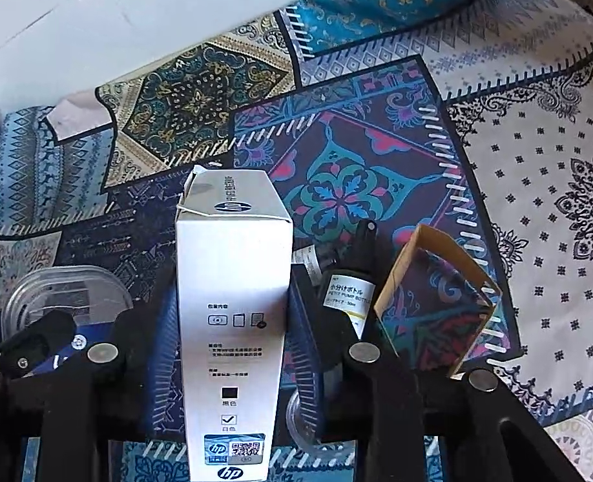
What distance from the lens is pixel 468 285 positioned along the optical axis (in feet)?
0.80

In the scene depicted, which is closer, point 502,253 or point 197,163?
point 502,253

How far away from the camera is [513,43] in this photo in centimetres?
30.7

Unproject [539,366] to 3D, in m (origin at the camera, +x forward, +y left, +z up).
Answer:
(0.205, -0.152, -0.082)

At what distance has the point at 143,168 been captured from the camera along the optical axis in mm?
395

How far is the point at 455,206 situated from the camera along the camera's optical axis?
269mm

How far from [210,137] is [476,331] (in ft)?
0.98

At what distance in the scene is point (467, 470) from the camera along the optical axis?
0.06m

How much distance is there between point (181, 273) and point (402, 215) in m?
0.21

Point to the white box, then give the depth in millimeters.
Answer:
(231, 322), 113 millimeters

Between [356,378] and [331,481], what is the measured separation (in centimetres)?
18.4

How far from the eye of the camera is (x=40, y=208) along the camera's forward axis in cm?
43.1

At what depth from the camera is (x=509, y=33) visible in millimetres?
305

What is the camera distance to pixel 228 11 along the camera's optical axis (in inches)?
14.14

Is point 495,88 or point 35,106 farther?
point 35,106

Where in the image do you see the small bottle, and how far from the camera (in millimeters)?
(351, 289), 229 millimeters

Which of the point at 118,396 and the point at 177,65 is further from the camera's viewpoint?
the point at 177,65

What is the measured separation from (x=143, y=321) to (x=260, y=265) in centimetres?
3.5

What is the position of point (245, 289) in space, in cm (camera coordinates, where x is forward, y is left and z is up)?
(11.0, 1.4, -1.4)
